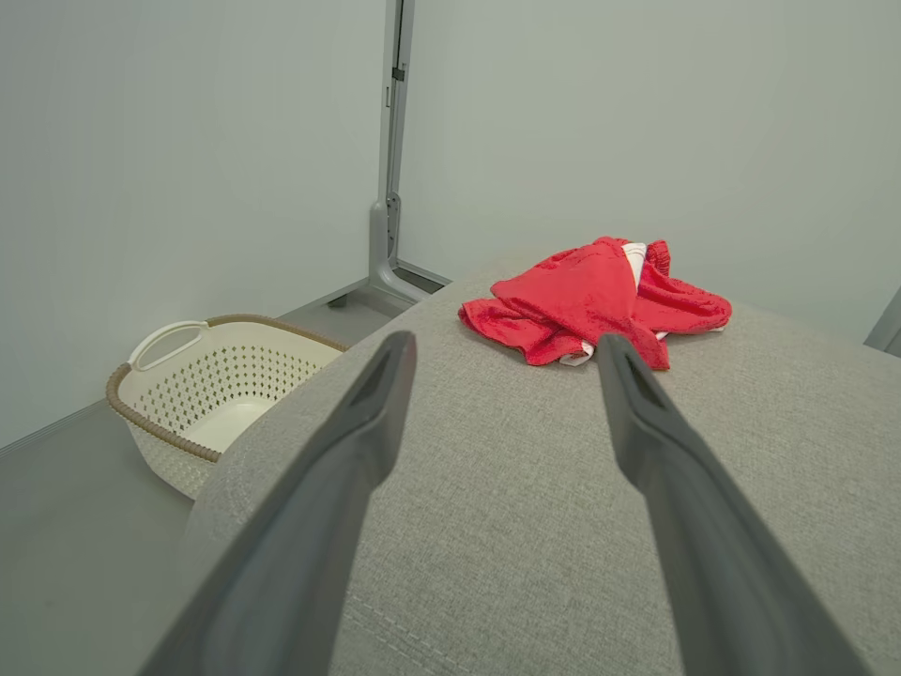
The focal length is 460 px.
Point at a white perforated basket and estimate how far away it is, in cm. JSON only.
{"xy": [190, 397], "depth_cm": 64.7}
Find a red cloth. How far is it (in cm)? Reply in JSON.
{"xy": [570, 301], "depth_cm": 36.5}
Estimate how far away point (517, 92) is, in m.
0.858
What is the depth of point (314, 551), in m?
0.060
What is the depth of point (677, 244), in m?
0.829
